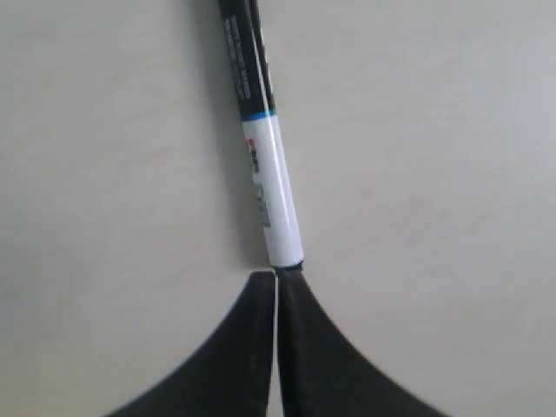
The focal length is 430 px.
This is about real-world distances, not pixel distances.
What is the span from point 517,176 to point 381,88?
8.0cm

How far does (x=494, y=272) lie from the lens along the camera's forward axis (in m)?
0.21

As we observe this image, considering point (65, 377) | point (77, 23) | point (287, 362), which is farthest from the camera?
point (65, 377)

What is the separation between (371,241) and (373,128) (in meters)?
0.05

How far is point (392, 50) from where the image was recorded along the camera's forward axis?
18.6cm

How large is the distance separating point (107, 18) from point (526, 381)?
26.8cm

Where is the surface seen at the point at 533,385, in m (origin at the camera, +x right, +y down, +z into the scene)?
(0.138, 0.105, 0.231)

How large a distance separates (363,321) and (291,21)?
0.14 meters

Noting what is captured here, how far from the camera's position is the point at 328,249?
0.657 feet

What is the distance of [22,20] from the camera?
0.17 meters

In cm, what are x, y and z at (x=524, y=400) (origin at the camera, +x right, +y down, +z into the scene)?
(13.3, 11.3, 23.2)

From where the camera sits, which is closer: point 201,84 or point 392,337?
point 201,84

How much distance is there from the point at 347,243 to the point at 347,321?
0.04 m

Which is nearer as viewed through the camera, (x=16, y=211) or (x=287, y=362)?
(x=287, y=362)

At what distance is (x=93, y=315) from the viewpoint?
19.2 centimetres

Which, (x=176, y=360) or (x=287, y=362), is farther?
(x=176, y=360)

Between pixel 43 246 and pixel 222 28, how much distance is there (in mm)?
119

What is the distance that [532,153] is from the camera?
8.01 inches

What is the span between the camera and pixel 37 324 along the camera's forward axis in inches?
7.44

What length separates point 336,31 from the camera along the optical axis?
0.594 feet

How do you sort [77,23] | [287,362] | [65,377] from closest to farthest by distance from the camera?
[287,362], [77,23], [65,377]

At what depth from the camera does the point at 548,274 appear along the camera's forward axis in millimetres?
218

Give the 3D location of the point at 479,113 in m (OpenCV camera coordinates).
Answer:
(0.093, -0.035, 0.196)
